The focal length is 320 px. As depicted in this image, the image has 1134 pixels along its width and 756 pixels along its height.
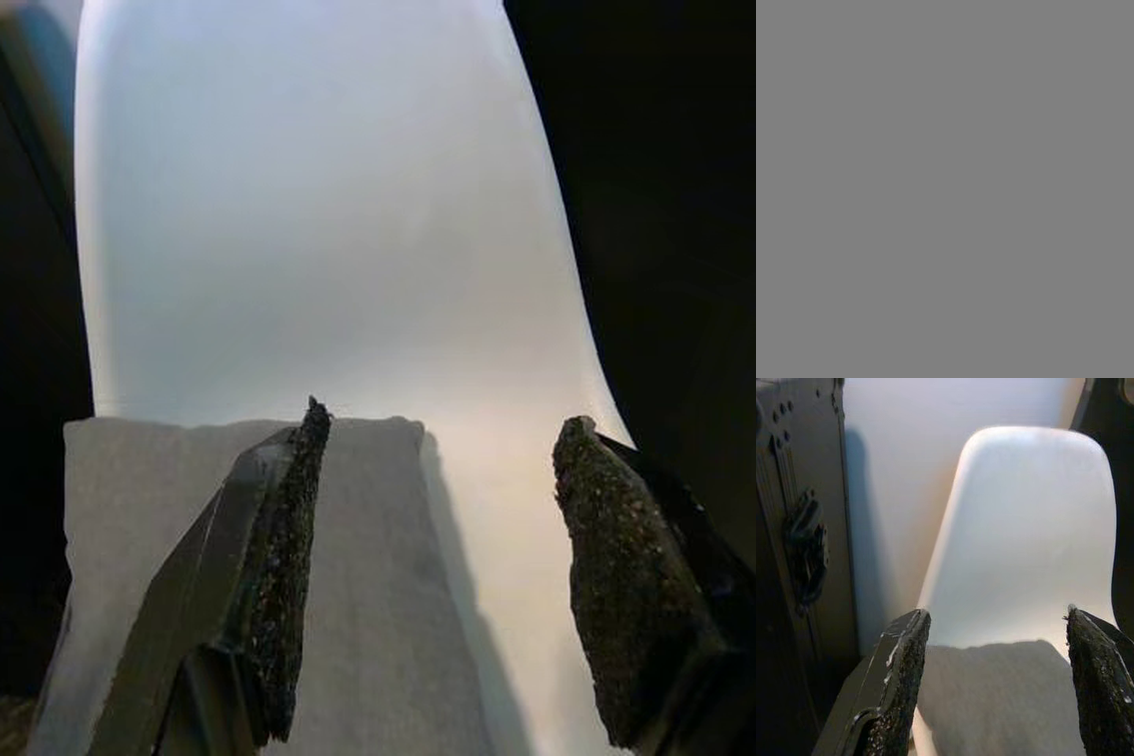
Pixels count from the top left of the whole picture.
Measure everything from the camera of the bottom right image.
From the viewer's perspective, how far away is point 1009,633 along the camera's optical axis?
567 mm

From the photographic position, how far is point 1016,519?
0.48 m

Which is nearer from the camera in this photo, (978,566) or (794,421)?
(794,421)

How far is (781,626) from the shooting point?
310 mm

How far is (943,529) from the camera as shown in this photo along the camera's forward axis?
0.43 m

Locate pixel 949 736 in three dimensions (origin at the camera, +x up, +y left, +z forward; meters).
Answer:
(-0.196, -0.005, 0.372)

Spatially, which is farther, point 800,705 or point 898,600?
point 898,600

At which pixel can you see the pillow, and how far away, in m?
(1001, 696), 0.399 m

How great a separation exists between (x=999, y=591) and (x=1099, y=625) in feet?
1.47

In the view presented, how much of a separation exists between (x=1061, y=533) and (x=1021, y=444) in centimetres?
16.3

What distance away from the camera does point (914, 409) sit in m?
0.53

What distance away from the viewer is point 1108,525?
20.59 inches

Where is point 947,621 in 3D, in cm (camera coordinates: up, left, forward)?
(-8.5, -0.5, 50.4)

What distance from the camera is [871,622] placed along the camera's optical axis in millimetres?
860

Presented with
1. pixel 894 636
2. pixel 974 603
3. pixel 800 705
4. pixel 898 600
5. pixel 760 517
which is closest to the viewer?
pixel 894 636

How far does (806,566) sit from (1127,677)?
314 millimetres

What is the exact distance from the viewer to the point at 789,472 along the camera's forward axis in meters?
0.29

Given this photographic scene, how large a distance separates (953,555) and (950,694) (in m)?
0.18
